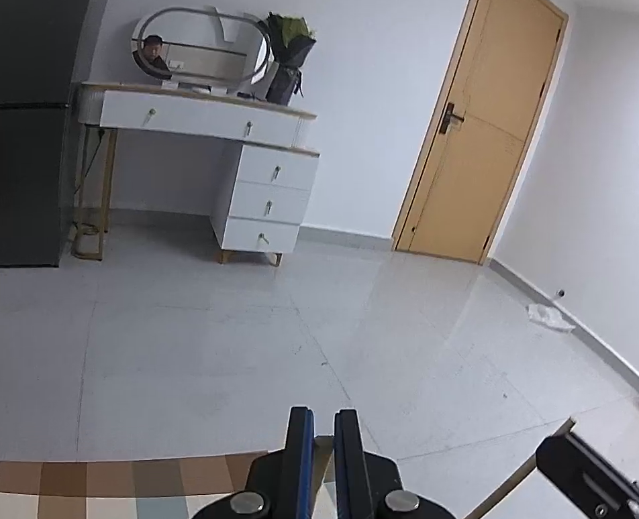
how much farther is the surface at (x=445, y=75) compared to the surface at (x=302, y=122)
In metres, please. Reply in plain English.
About 0.6 metres further away.
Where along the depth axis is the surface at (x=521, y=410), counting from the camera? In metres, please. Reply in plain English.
It's about 1.4 metres away.
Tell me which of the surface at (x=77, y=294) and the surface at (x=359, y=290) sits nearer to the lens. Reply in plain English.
The surface at (x=77, y=294) is in front.
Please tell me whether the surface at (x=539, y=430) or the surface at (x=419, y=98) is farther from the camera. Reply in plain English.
The surface at (x=419, y=98) is more distant.
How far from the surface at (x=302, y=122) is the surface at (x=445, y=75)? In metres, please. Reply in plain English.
roughly 1.2 metres
